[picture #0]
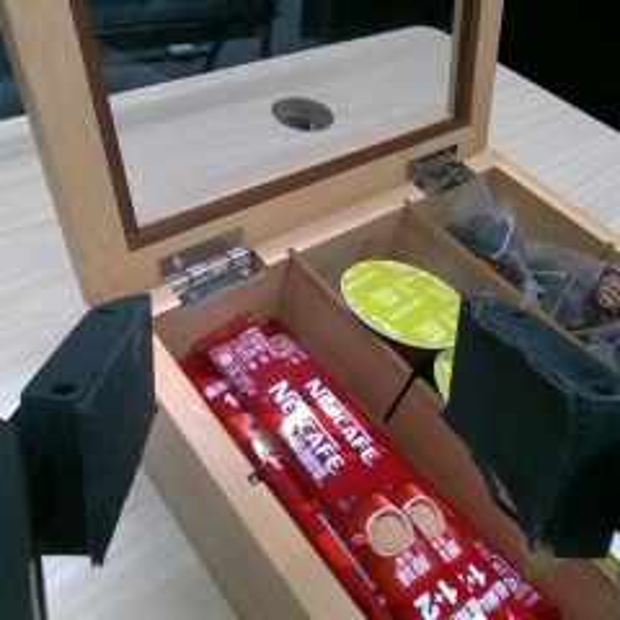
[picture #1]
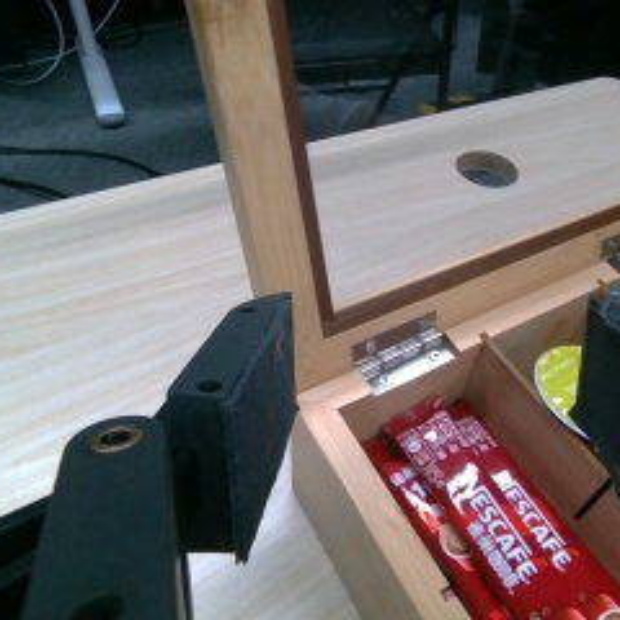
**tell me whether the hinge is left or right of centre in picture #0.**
left

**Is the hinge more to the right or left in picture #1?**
right

